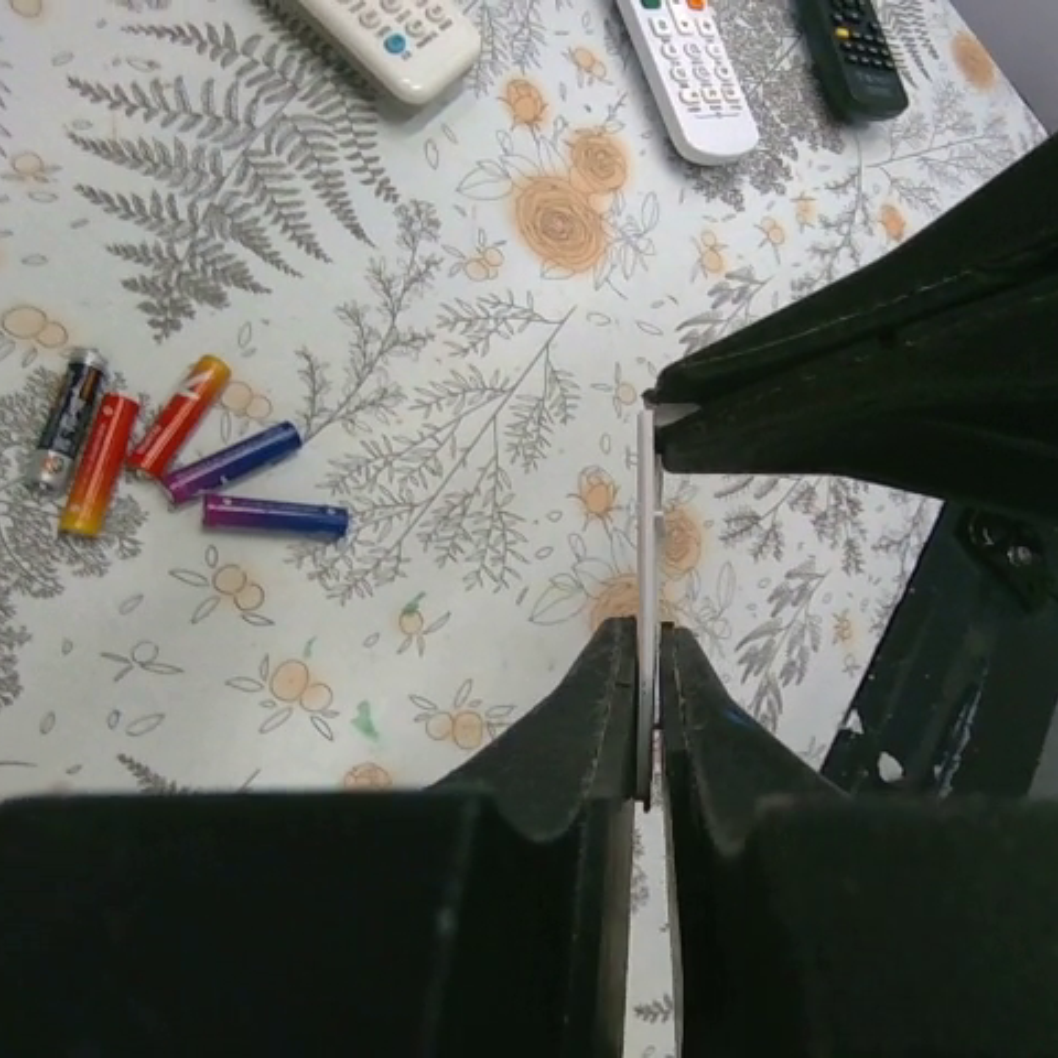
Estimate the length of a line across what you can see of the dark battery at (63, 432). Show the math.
True size ≈ 4.5 cm
Edge pixels: (41, 492), (94, 349)
Apparent size = √((94 − 41)² + (492 − 349)²) = 153 px
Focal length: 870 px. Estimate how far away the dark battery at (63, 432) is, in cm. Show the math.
Distance from the camera = focal length × true size / apparent size = 870 × 4.5 / 153 = 25.6 cm
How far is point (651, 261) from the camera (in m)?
0.39
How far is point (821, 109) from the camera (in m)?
0.47
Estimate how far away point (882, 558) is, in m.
0.42
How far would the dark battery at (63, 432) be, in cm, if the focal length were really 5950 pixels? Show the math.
Distance from the camera = focal length × true size / apparent size = 5950 × 4.5 / 153 = 175.0 cm
